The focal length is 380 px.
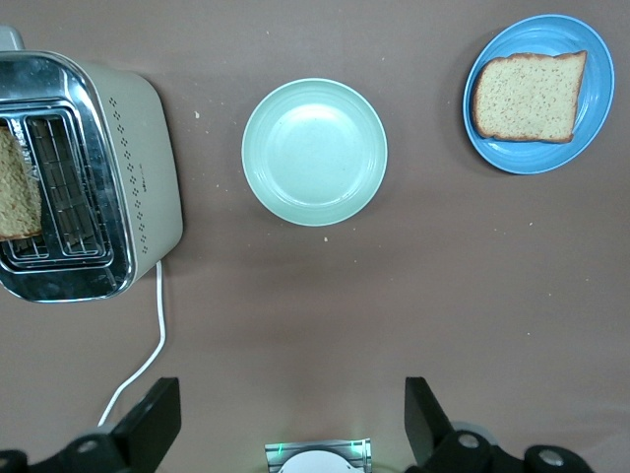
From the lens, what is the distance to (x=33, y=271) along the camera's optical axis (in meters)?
0.402

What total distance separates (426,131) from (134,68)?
411 millimetres

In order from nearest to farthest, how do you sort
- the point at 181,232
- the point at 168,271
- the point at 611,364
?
the point at 181,232, the point at 168,271, the point at 611,364

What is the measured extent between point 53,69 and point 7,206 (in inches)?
5.56

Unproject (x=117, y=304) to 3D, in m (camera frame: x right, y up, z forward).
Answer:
(-0.328, -0.104, 0.619)

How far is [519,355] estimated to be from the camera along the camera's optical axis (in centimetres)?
65.2

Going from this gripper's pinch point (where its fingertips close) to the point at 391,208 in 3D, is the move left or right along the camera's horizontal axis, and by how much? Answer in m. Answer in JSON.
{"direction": "right", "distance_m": 0.119}

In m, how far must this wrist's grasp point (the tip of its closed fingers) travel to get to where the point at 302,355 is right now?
0.504

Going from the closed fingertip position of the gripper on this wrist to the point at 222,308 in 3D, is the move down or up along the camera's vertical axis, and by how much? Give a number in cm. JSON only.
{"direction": "down", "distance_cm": 4.9}

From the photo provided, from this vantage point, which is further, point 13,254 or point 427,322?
point 427,322

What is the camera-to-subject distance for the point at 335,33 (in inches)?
19.73

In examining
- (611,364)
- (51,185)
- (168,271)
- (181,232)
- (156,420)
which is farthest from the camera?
(611,364)

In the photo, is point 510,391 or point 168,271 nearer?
point 168,271

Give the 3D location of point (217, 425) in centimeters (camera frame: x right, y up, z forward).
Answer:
(-18.6, -33.9, 69.5)

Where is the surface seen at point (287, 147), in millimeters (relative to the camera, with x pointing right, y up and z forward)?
(-43, 131, 537)

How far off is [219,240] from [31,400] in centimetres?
46.8

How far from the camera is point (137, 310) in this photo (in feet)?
2.042

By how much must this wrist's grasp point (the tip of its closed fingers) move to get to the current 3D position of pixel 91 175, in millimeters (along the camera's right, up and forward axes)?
(-216, 126, 212)

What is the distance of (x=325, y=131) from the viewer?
0.530 meters

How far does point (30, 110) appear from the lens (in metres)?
0.352

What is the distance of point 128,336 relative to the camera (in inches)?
25.09

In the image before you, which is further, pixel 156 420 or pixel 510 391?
pixel 510 391

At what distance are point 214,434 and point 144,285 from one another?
0.313 m

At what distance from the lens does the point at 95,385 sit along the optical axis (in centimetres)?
66.7

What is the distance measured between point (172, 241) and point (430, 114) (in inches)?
15.84

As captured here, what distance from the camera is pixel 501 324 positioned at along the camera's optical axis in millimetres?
633

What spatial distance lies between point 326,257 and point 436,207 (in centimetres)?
18.4
